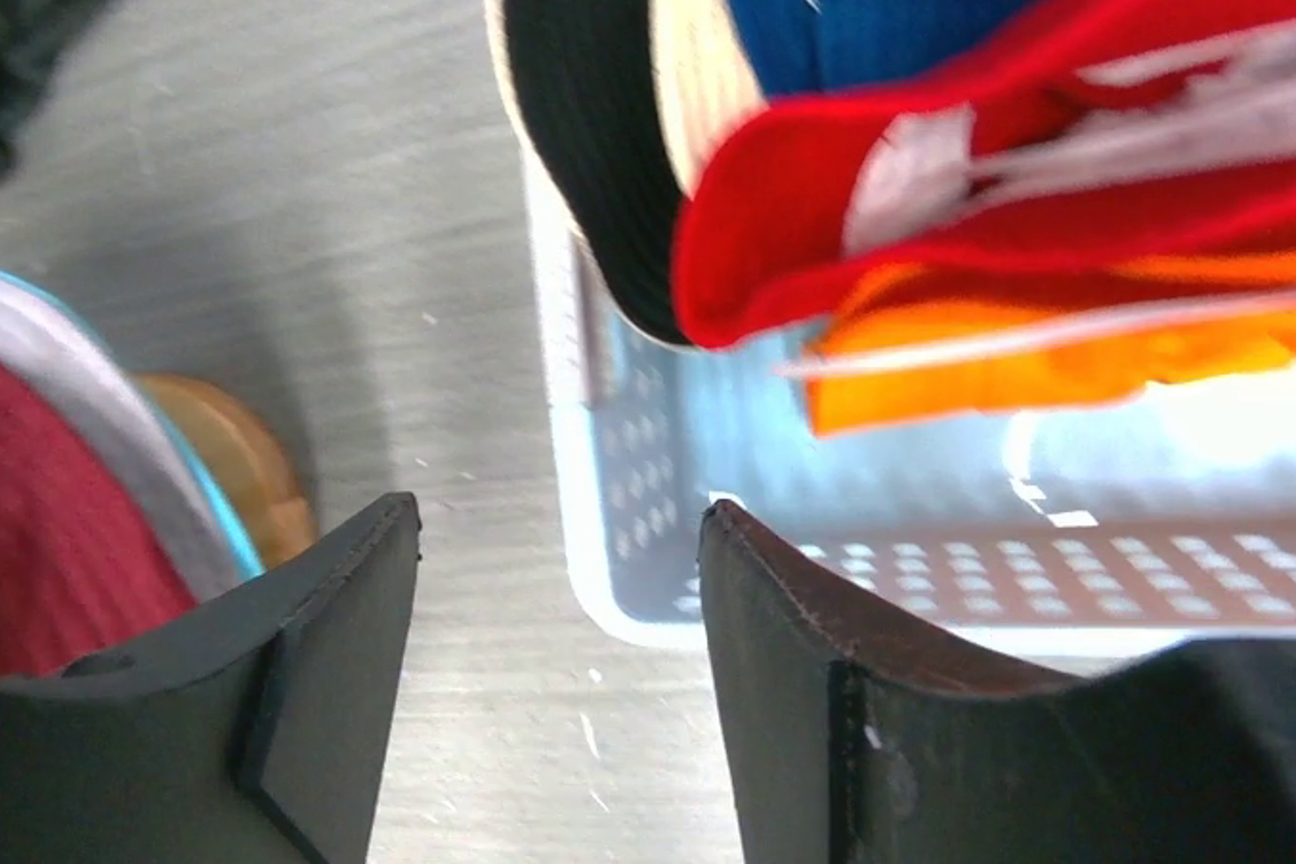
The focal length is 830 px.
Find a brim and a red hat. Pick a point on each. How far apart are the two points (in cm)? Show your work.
Brim: at (712, 98), depth: about 21.4 cm
Red hat: at (733, 266), depth: about 21.4 cm
Gap across the image: about 4.4 cm
Depth gap = 21.4 - 21.4 = 0.0 cm
Distance = sqrt(gap across the image^2 + depth gap^2) = sqrt(4.4^2 + 0.0^2) = 4.4 cm
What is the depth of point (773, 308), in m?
0.199
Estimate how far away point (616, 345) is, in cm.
23.7
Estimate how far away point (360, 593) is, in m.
0.109
